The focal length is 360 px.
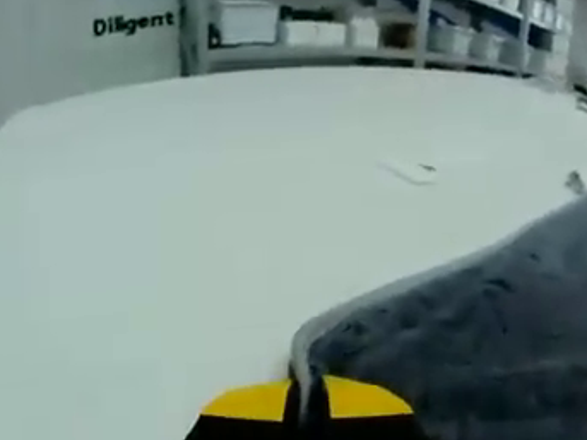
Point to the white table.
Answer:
[124, 255]

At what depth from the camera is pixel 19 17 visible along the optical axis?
4.795 ft

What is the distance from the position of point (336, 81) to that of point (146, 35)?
187.9cm

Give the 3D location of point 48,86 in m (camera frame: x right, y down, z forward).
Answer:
(-1.528, -0.827, 1.778)

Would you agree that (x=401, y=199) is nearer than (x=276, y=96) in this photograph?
Yes

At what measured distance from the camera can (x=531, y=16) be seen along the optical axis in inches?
104.67

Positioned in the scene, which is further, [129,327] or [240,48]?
[240,48]

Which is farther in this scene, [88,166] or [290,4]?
[290,4]

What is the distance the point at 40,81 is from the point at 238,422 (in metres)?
2.44

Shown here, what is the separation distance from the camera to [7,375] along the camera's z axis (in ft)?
0.36

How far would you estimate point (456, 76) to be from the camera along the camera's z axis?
0.94m

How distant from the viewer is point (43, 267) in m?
0.17

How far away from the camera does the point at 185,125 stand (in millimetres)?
396

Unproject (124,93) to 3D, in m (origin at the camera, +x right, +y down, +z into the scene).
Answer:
(-0.317, -0.236, 0.598)

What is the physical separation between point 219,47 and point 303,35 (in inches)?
22.10

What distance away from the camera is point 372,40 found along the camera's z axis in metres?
2.35

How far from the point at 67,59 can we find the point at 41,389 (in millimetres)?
2367

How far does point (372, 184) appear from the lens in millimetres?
269
